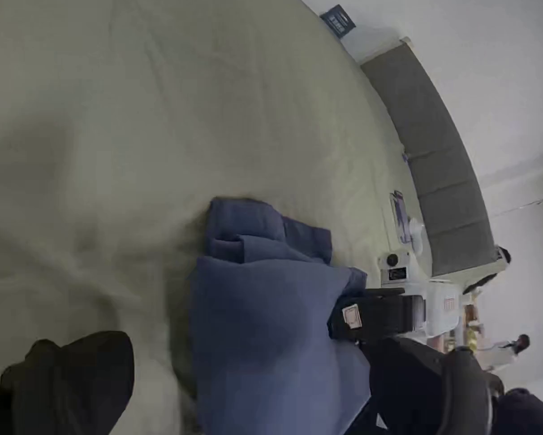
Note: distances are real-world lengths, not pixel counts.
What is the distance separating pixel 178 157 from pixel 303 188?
14.7 cm

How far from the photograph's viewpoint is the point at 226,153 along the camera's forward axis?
0.186 meters

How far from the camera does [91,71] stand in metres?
0.111

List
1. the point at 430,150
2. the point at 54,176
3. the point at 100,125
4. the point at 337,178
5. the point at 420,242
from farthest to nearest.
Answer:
1. the point at 430,150
2. the point at 420,242
3. the point at 337,178
4. the point at 100,125
5. the point at 54,176

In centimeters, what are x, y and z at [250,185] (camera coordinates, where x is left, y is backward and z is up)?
(1.7, -19.7, 2.5)

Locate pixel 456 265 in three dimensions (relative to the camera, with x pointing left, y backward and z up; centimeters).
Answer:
(-71.2, -80.4, -17.8)

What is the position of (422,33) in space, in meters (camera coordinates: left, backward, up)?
(-0.857, -1.015, 1.018)

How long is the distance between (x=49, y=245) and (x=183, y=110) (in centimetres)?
12.4

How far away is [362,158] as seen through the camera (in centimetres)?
50.4

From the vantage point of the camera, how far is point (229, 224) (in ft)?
0.533

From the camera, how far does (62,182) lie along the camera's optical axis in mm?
91

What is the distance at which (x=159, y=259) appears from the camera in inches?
4.87

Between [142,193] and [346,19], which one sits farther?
[346,19]

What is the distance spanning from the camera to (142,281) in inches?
4.46

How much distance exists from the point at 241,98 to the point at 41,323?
0.749 feet

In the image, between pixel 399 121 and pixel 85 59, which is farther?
pixel 399 121

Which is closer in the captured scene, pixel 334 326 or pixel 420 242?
pixel 334 326

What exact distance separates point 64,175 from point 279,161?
0.605 feet

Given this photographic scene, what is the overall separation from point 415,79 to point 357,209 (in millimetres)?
1024

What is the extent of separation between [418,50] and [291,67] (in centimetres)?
138.1

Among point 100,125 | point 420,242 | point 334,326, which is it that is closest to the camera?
point 100,125

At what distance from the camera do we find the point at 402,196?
77.1 centimetres

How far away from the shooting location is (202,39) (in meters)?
0.202
